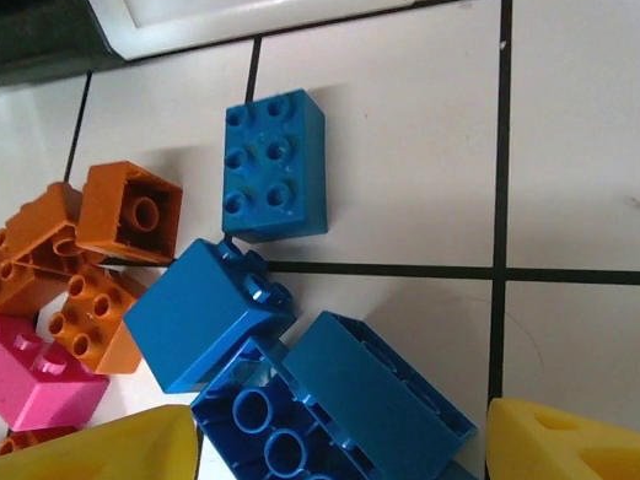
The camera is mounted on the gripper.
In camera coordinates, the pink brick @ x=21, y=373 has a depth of 17.2 cm.
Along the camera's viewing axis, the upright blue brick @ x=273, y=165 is 16.4 cm out.
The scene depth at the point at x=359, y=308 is 16.0 cm.
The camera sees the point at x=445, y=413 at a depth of 13.3 cm.
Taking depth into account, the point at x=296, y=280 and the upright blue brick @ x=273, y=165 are 4.1 cm apart.
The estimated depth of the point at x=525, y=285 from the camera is 14.1 cm.
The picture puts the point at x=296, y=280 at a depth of 17.2 cm.
